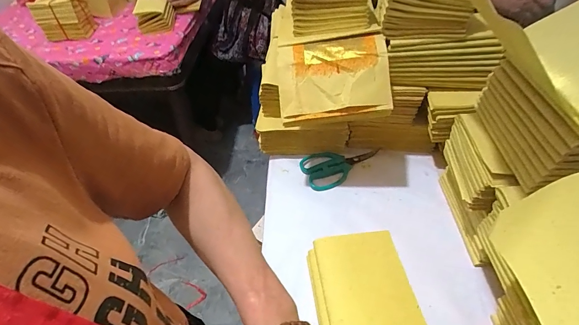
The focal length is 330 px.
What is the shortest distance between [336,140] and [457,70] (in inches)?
8.88

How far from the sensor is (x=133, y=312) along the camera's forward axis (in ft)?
0.591

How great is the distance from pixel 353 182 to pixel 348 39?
9.54 inches

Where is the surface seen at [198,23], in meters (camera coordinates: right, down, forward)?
(-0.430, -0.653, 1.554)

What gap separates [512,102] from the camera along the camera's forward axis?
0.376 m

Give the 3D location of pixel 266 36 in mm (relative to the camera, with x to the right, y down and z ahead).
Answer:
(-116, -623, 1630)

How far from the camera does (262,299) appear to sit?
0.969 feet

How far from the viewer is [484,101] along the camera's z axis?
16.95 inches

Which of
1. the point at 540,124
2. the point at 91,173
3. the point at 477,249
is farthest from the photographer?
the point at 477,249

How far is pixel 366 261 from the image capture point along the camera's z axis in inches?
16.57

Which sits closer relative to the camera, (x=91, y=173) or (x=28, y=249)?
(x=28, y=249)

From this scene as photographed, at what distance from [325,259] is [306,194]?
0.171 m

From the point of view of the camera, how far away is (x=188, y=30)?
1.431 meters

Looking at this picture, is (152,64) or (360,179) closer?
(360,179)

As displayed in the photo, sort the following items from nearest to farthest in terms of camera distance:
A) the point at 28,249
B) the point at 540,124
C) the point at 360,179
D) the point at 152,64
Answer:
the point at 28,249
the point at 540,124
the point at 360,179
the point at 152,64

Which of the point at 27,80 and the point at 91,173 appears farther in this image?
the point at 91,173

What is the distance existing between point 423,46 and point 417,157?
211 millimetres

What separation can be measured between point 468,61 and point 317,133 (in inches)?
10.43

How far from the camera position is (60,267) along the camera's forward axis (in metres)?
0.158

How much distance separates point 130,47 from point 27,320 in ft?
4.247

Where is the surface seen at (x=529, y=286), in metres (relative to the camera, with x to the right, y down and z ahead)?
(0.155, 0.081, 0.214)

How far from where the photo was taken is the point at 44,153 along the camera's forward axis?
0.643ft

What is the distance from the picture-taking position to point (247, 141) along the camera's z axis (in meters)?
2.147
